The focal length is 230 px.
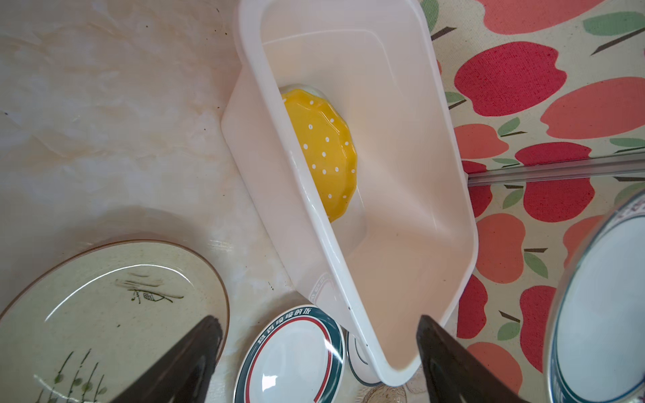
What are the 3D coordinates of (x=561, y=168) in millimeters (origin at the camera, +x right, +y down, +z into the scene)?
(624, -69, 575)

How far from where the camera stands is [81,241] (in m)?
0.219

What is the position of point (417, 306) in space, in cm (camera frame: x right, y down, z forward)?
(13.0, 13.3, 29.3)

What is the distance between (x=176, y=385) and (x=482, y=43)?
473 millimetres

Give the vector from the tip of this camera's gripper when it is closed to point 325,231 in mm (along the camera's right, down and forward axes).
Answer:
(7, -27, 70)

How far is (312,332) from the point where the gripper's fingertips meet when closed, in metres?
0.309

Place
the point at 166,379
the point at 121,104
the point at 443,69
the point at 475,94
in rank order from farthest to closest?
1. the point at 475,94
2. the point at 443,69
3. the point at 121,104
4. the point at 166,379

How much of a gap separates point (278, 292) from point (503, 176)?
0.726 metres

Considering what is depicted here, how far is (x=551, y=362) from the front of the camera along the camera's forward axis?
0.133 meters

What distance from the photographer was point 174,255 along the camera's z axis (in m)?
0.241

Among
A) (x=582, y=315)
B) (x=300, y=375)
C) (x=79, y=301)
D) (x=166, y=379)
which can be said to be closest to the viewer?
(x=166, y=379)

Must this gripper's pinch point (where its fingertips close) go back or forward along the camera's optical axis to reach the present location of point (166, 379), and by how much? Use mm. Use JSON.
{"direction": "back", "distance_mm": 31}

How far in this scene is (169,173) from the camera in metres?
0.262

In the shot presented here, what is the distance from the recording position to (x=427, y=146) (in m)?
0.288

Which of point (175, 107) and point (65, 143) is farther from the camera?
point (175, 107)

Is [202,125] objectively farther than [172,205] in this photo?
Yes

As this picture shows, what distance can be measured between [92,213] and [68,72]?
0.131m

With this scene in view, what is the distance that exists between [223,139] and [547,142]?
2.276 ft

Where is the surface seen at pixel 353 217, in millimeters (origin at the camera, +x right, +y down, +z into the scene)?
(66, 35, 414)

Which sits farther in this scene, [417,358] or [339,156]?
[339,156]

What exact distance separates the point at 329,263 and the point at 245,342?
218 millimetres

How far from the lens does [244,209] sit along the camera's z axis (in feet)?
1.014

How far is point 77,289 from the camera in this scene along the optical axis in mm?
210

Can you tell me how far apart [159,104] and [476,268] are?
0.851 m

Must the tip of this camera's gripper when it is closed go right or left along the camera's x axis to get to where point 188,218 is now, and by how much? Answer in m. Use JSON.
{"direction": "left", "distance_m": 0.153}

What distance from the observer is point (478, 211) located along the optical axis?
2.369ft

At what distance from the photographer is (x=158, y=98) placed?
259 mm
